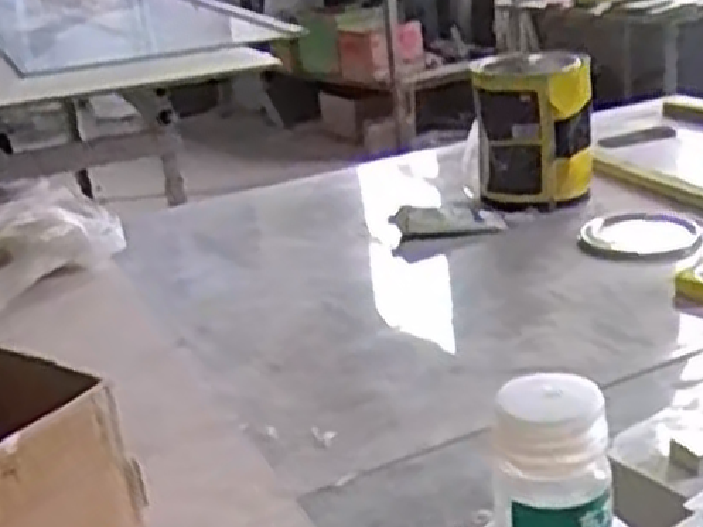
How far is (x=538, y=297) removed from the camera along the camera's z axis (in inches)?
43.46

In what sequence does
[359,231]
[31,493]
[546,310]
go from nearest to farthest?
1. [31,493]
2. [546,310]
3. [359,231]

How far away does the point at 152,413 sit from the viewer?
0.80 metres

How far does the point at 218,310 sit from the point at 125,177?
178.5cm

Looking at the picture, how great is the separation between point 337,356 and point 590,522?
1.946ft

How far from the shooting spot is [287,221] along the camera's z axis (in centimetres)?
136.4

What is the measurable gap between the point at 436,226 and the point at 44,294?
1.481 ft

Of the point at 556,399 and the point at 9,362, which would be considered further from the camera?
the point at 9,362

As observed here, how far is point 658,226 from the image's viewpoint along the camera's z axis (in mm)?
1210

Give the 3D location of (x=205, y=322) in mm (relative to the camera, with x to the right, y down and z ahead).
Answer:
(-145, 59, 1097)

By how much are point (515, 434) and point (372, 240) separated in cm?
89.3

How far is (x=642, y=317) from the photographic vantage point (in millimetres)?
1032

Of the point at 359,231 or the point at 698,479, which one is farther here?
the point at 359,231

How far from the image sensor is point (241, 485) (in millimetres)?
746

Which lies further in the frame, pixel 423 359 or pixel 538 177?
pixel 538 177

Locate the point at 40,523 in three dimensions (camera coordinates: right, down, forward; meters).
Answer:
(-0.177, 0.149, 0.630)

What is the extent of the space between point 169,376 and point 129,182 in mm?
2003

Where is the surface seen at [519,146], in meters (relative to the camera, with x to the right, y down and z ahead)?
(0.199, -0.139, 1.278)

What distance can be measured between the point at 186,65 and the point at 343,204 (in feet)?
3.46

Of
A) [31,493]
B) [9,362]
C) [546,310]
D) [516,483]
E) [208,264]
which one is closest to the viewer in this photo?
[516,483]

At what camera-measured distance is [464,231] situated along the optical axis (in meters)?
1.28

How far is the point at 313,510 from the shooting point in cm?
76.0

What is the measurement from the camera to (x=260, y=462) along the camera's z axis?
2.534 feet
